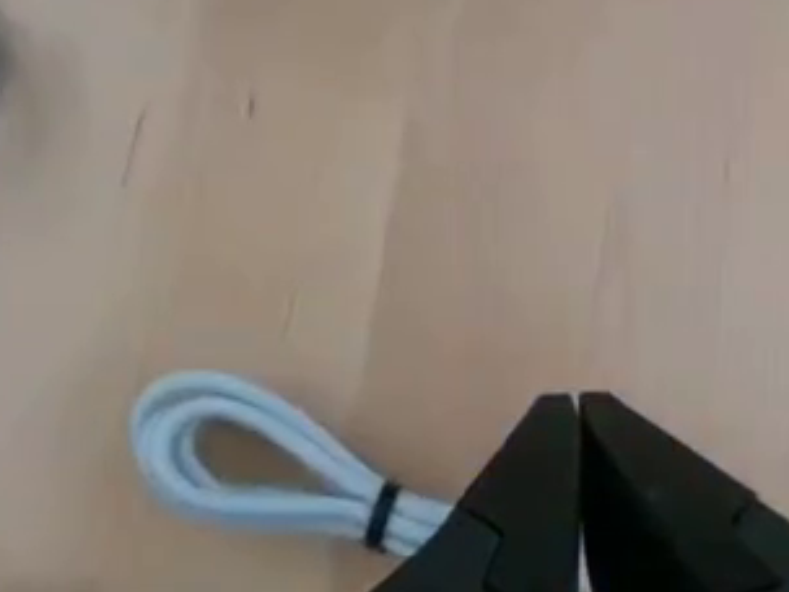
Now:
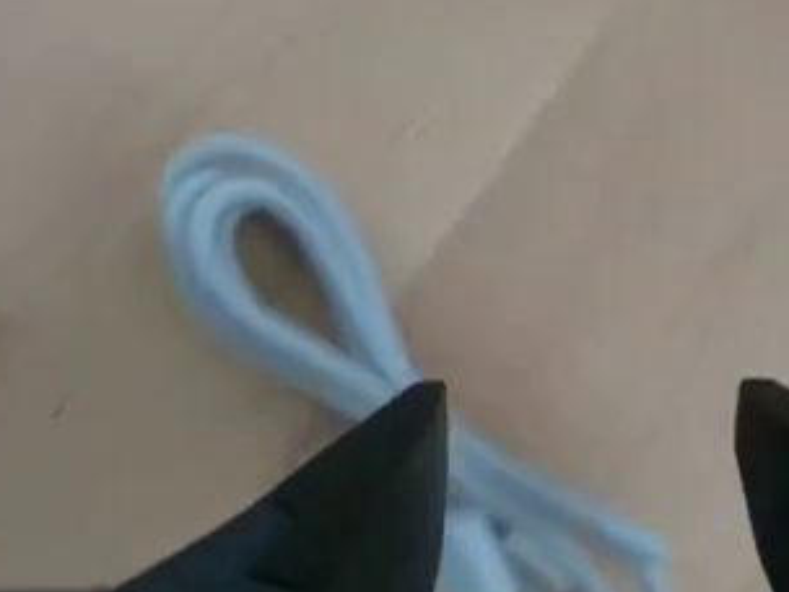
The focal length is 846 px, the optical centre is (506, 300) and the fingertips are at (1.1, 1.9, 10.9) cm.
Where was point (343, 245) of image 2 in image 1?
[277, 413]
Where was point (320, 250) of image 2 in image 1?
[261, 425]
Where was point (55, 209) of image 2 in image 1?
[82, 490]
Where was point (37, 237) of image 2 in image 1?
[81, 515]
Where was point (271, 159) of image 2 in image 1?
[193, 381]
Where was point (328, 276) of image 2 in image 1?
[277, 441]
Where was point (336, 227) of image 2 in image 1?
[264, 404]
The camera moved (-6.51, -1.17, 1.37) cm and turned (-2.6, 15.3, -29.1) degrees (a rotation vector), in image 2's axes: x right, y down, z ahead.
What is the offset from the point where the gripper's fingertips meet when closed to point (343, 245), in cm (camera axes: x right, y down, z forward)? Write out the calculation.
Match in image 1: (277, 413)
Lens distortion: small
With the camera's turn undone = (277, 413) rotated by (2.6, -15.3, 29.1) degrees = (-1, 185)
Shift in x = -1 - 343 = -344 px
Pixels from centre = -1 - 506 = -507 px
Depth = (focal length * move right - pixels from centre * move ahead) / shift = (846 * (-6.51) - (-507) * 1.37) / (-344) = (-5507.46 - (-694.59)) / (-344) = -4812.87 / (-344) = 14.0 cm
Right of the camera = (x - centre x) * depth / focal length = (343 - 506) * 14.0 / 846 = -2.7 cm
Down from the camera = (y - centre y) * depth / focal length = (245 - 300) * 14.0 / 846 = -0.9 cm
From the fingertips = (right, down, depth) - fingertips = (-2.7, -0.9, 14.0) - (1.1, 1.9, 10.9) = (-3.8, -2.8, 3.1) cm
If I closed now, would that point be between the fingertips? no
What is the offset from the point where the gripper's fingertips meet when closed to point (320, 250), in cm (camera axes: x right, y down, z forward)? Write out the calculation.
Match in image 1: (261, 425)
Lens distortion: small
With the camera's turn undone = (261, 425) rotated by (2.6, -15.3, 29.1) degrees = (-26, 188)
Shift in x = -26 - 320 = -346 px
Pixels from centre = -26 - 506 = -532 px
Depth = (focal length * move right - pixels from centre * move ahead) / shift = (846 * (-6.51) - (-532) * 1.37) / (-346) = (-5507.46 - (-728.84)) / (-346) = -4778.62 / (-346) = 13.8 cm
Right of the camera = (x - centre x) * depth / focal length = (320 - 506) * 13.8 / 846 = -3.0 cm
Down from the camera = (y - centre y) * depth / focal length = (250 - 300) * 13.8 / 846 = -0.8 cm
From the fingertips = (right, down, depth) - fingertips = (-3.0, -0.8, 13.8) - (1.1, 1.9, 10.9) = (-4.1, -2.7, 2.9) cm
If I closed now, would that point be between the fingertips? no
